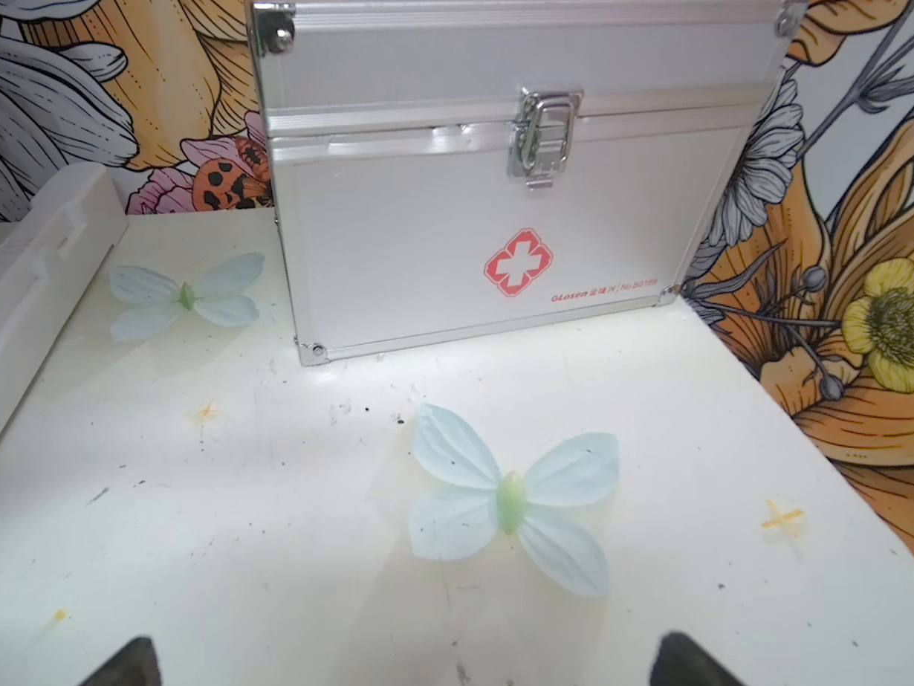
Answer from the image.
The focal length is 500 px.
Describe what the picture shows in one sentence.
A closed silver case with a cross emblem stands on a scuffed white surface near two pale blue butterfly decorations with green bodies, against a colourful floral backdrop.
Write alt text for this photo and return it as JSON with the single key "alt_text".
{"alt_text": "A silver case with a red and white cross emblem on a marked white surface, with two pale blue butterfly decorations and a bold floral pattern behind."}
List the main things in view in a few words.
Silver case, two pale butterfly decorations, white tabletop, floral wall covering, gripper tips
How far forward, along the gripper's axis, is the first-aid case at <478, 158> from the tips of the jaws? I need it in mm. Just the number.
192
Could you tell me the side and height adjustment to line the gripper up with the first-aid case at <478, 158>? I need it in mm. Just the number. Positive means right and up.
[+32, +66]
